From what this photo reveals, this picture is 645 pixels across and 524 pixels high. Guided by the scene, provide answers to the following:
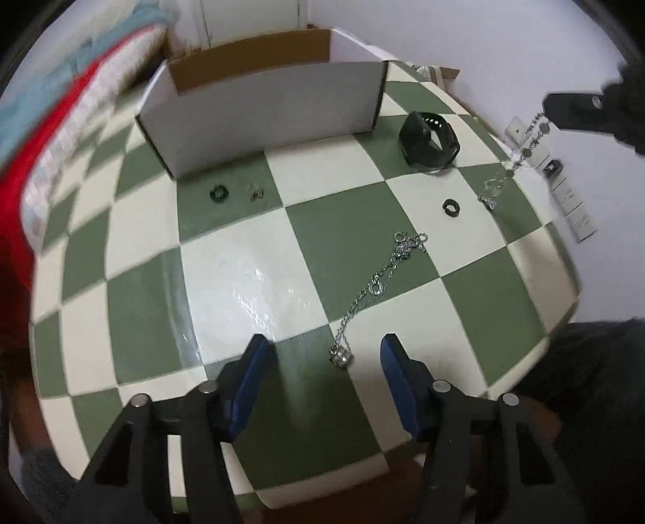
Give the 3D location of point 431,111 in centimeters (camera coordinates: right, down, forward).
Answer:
(12.1, -18.4, 21.7)

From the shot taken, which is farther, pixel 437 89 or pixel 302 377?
pixel 437 89

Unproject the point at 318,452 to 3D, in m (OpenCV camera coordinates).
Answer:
(-0.004, 0.098, 0.109)

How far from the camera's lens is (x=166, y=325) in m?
0.130

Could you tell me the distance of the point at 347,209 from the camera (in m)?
0.162

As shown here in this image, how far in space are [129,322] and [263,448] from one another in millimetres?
120

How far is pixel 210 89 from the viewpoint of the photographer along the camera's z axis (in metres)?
0.110

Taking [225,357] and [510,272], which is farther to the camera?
[510,272]

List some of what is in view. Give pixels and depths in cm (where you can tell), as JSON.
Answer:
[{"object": "beaded chain", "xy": [525, 149]}, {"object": "silver necklace", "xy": [378, 283]}, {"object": "pendant", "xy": [341, 356], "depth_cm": 12.9}]

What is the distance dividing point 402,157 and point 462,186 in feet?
0.188

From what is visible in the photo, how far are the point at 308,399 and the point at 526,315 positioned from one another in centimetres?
16.6

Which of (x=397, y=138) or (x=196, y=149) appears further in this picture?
(x=397, y=138)

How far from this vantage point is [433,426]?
6.2 centimetres

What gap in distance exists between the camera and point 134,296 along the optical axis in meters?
0.135

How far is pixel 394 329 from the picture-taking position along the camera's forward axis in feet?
0.444

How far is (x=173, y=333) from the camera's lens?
0.422 ft

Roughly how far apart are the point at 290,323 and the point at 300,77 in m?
0.157

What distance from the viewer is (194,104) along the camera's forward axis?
0.115 meters
